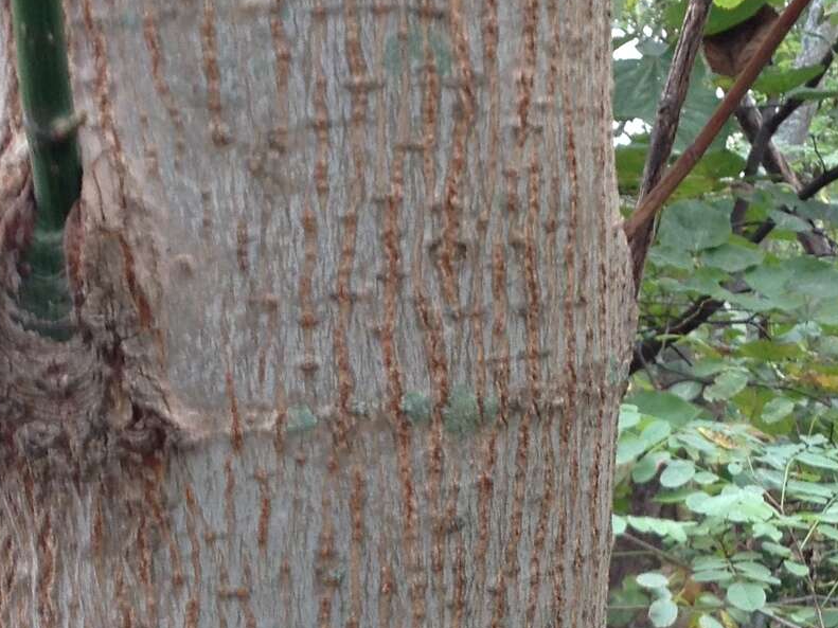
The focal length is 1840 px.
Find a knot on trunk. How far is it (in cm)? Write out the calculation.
Position in the image: (51, 346)
Opposite edges: (21, 158), (79, 477)
Size in the image = √((79 − 21)² + (477 − 158)²) = 324 px
True size ≈ 8.4 cm
Depth = focal length × true size ÷ size in the image = 1840 × 8.4 ÷ 324 = 47.7 cm
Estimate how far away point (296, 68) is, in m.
0.47
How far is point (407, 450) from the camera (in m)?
0.49
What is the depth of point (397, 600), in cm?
49.1
